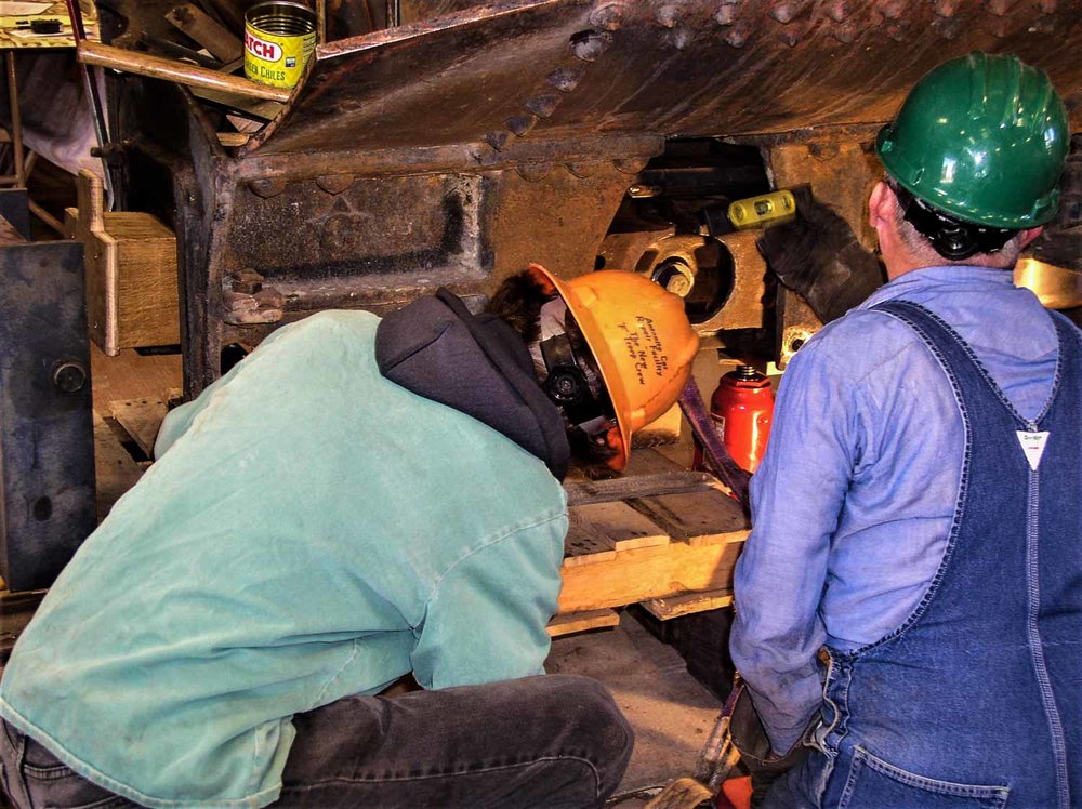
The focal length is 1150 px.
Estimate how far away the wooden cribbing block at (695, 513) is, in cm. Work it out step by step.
Opposite edges: (626, 501), (749, 526)
Physical size ≈ 32.8 cm
Size in the image = √((749 - 626)² + (526 - 501)²) = 126 px
Distance = focal length × physical size / size in the image = 1150 × 32.8 / 126 = 299.4 cm
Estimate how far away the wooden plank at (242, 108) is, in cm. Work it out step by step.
Opposite edges: (189, 90), (283, 107)
Physical size ≈ 22.8 cm
Size in the image = √((283 - 189)² + (107 - 90)²) = 96 px
Distance = focal length × physical size / size in the image = 1150 × 22.8 / 96 = 273.1 cm
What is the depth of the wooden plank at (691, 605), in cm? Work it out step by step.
Opposite edges: (643, 609), (731, 595)
Physical size ≈ 22.2 cm
Size in the image = √((731 - 643)² + (609 - 595)²) = 89 px
Distance = focal length × physical size / size in the image = 1150 × 22.2 / 89 = 286.9 cm
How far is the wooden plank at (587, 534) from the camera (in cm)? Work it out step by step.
Opposite edges: (576, 508), (576, 565)
Physical size ≈ 13.6 cm
Size in the image = 565 - 508 = 57 px
Distance = focal length × physical size / size in the image = 1150 × 13.6 / 57 = 274.4 cm
